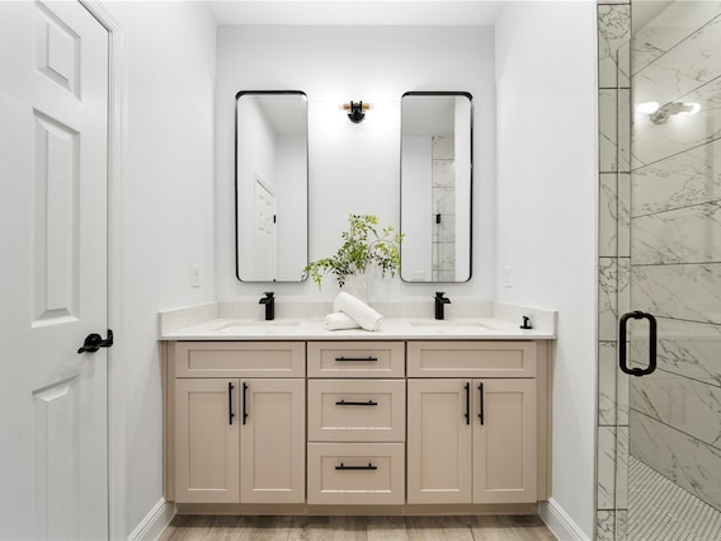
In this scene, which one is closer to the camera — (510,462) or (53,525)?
(53,525)

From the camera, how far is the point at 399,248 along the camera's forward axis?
8.07 ft

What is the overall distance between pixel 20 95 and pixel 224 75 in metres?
1.59

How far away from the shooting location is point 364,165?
8.12 ft

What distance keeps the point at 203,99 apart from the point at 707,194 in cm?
242

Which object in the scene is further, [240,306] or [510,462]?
[240,306]

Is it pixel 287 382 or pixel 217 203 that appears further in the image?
pixel 217 203

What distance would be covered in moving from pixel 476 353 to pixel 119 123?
1.75 meters

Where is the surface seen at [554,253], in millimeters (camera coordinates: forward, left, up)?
(1791, -877, 78)

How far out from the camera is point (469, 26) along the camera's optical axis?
2.46 m

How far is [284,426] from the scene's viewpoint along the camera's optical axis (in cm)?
181

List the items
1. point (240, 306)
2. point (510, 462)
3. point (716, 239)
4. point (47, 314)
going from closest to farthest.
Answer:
1. point (47, 314)
2. point (716, 239)
3. point (510, 462)
4. point (240, 306)

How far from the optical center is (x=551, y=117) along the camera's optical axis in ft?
5.90

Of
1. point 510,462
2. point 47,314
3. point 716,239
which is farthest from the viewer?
point 510,462

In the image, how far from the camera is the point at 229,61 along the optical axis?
2435mm

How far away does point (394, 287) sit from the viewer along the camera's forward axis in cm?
248

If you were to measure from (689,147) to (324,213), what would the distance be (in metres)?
1.77

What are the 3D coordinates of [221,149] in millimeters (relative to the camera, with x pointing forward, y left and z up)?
(2435, 864, 754)

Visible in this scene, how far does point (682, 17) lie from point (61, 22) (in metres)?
2.18

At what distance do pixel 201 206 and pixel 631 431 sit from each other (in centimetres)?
227

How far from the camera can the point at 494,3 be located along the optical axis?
2279 millimetres

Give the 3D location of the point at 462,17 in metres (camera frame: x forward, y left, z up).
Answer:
(2.38, -0.62, 1.53)

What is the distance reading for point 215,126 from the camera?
2.43 metres
